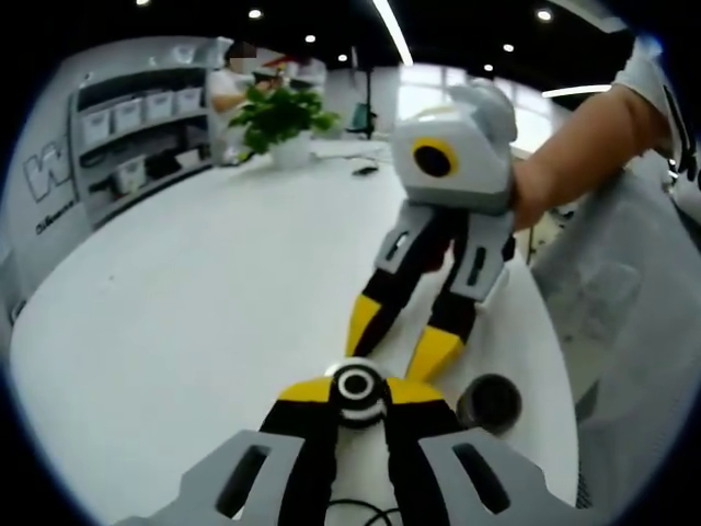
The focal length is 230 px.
Measured in 3D, the distance from the spot at <301, 346> to the spot at <331, 102> is 5336 millimeters.
distance from the spot at <472, 220> to the spot at <337, 317> is roughly 125 millimeters
From the camera's viewpoint, the closer of the spot at <428, 92> and the spot at <367, 183> is the spot at <367, 183>.
The estimated distance from the spot at <319, 293> to the spot at <428, 92> is 5223 millimeters.
The depth at the spot at <337, 317> is 186 millimeters.
In camera coordinates, the spot at <331, 102> has a depth of 4042 millimeters.
